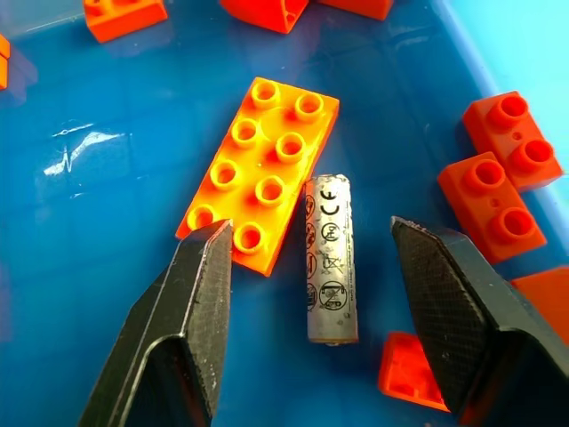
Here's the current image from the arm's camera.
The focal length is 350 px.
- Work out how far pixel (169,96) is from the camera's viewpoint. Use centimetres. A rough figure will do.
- 14 centimetres
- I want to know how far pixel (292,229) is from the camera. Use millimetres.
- 113 millimetres
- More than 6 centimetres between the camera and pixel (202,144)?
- yes
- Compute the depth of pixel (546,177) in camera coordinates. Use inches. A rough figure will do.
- 4 inches
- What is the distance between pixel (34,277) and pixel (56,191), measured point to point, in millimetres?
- 31 millimetres
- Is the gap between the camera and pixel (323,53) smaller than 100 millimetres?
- no
